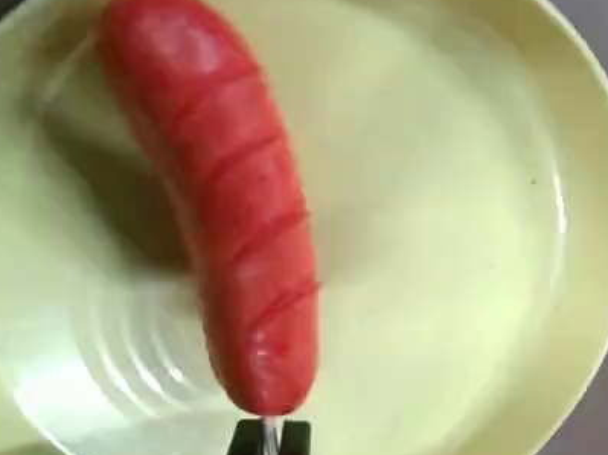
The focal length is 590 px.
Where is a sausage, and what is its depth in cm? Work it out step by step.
Position in the image: (232, 183)
Endpoints: (176, 210), (296, 166)
Apparent span = √((296 - 176)² + (210 - 166)²) = 128 px
Real span ≈ 2.6 cm
Distance = focal length × real span / apparent span = 590 × 2.6 / 128 = 12.0 cm
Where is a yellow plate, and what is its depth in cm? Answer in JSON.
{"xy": [460, 241], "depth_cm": 16.6}
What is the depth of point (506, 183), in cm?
16.1
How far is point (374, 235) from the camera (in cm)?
16.0
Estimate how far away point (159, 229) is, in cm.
14.5
